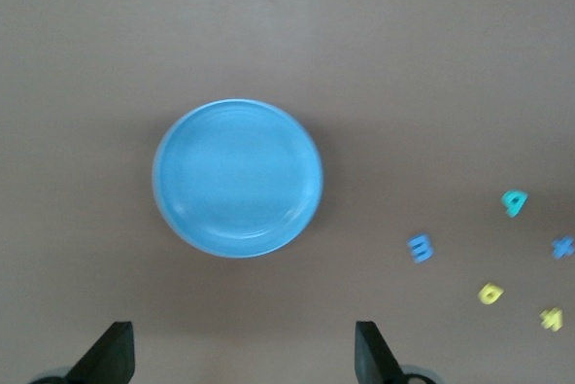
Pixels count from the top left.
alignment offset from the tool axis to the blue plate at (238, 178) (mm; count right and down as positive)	-28, -46
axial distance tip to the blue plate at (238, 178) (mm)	308
